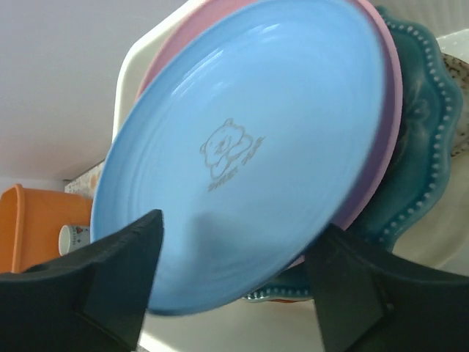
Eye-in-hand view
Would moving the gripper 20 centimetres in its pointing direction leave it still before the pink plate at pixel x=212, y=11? No.
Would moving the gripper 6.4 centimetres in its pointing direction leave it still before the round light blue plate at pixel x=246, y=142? No.
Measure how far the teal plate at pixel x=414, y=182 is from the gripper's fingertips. 8.5 centimetres.
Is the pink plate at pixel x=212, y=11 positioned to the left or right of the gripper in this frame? Left.
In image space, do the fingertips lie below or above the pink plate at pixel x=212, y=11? Below.
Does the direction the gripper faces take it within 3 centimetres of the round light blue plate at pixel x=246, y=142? Yes.
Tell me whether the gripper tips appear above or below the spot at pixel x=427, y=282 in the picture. Above.
